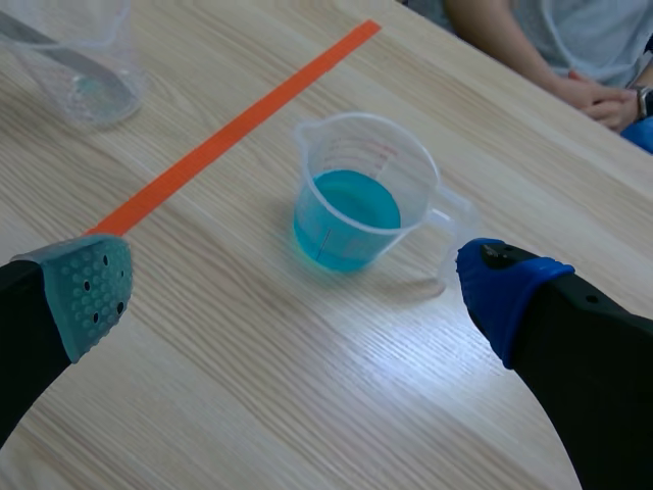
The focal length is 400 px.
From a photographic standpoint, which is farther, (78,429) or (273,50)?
(273,50)

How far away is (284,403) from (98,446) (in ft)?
0.361

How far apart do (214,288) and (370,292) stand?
0.117 meters

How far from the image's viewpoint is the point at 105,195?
30.3cm

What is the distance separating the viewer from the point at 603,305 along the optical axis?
7.4 cm

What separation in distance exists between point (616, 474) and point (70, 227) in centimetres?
32.8

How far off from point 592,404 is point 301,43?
1.450 ft

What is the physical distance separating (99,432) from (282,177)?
0.222 m

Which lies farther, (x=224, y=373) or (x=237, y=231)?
(x=237, y=231)

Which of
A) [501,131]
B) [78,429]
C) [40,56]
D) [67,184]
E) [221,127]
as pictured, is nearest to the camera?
[78,429]

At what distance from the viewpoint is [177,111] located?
0.355 meters

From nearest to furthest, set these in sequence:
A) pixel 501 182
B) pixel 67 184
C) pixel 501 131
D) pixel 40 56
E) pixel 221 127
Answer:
pixel 40 56 → pixel 67 184 → pixel 221 127 → pixel 501 182 → pixel 501 131

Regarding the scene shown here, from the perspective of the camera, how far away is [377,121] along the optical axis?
0.277 m

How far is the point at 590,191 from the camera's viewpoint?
0.411 meters

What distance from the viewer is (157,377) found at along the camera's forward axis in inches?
9.95

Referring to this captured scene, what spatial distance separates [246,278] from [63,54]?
0.191 m

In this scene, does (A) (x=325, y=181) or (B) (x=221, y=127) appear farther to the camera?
(B) (x=221, y=127)

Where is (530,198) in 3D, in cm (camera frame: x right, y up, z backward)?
(19.3, 4.3, -38.9)

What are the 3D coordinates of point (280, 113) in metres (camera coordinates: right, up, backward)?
(-0.050, 0.122, -0.377)

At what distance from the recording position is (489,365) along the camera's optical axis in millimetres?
301

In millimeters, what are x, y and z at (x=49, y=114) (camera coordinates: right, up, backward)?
(-235, 106, -327)

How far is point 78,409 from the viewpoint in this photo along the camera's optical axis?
0.236m

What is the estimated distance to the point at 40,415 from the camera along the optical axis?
0.231 metres
